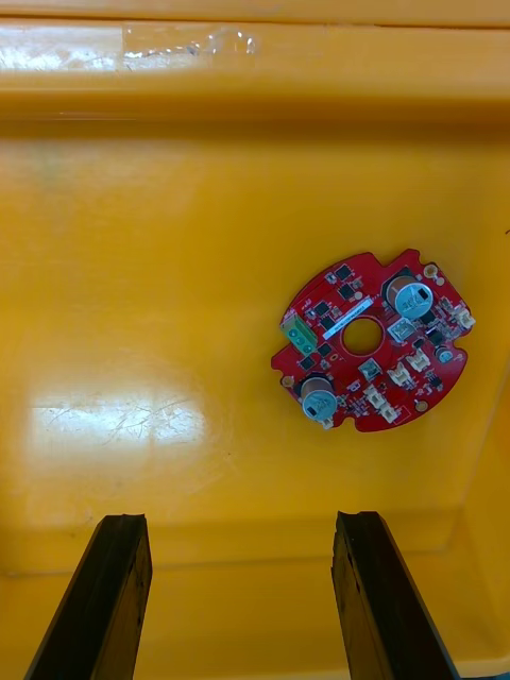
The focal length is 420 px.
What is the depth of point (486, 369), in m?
0.221
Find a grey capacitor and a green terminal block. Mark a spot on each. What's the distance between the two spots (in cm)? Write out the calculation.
Grey capacitor: at (411, 299), depth ~ 17.5 cm
Green terminal block: at (303, 338), depth ~ 19.5 cm
Difference in the image plane ~ 4.6 cm
Depth difference = 19.5 - 17.5 = 2.0 cm
Distance = sqrt(difference in the image plane**2 + depth difference**2) = sqrt(4.6**2 + 2.0**2) = 5.0 cm
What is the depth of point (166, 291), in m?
0.191
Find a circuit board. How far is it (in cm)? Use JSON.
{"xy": [417, 357], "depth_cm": 19.9}
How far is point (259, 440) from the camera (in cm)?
23.2
